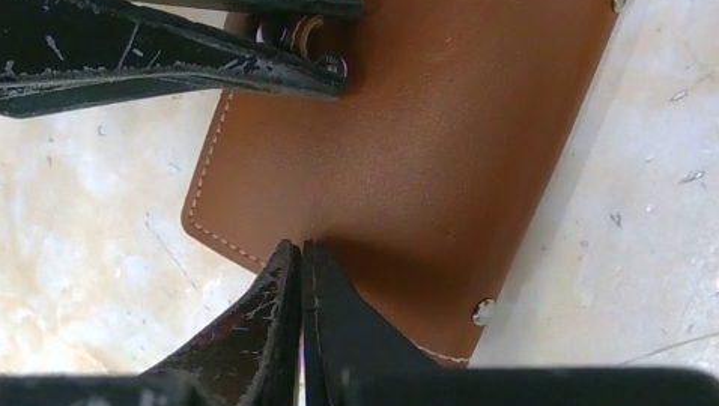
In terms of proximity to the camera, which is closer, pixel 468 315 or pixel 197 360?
pixel 197 360

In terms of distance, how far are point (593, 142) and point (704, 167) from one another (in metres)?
0.023

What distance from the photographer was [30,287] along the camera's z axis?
205 millimetres

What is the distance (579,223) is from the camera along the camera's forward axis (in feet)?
0.492

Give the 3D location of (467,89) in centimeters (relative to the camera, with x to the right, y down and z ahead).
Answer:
(2.2, -2.4, 13.8)

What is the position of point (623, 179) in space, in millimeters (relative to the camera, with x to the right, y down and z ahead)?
(58, -5, 146)

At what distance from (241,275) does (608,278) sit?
0.093 m

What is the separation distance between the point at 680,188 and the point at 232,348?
0.105 m

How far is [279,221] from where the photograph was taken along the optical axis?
15.7 cm

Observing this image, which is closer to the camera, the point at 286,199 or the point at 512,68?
the point at 512,68

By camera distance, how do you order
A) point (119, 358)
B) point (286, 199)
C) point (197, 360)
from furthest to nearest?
1. point (119, 358)
2. point (286, 199)
3. point (197, 360)

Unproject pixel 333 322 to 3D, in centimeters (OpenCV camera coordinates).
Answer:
(-0.4, 1.7, 9.6)

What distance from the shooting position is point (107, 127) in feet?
0.622

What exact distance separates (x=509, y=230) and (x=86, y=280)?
0.130m

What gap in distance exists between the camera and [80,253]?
0.197 m

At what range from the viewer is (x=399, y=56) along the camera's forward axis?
0.466 ft

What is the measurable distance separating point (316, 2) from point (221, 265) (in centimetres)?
8.3

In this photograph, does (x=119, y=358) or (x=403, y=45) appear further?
(x=119, y=358)

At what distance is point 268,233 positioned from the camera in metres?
0.158

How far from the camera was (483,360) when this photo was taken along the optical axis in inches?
6.31

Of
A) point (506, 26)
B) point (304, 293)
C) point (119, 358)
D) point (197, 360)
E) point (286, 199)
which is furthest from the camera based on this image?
point (119, 358)

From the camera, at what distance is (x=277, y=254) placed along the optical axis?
0.133 m

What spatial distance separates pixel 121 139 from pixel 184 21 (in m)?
0.090
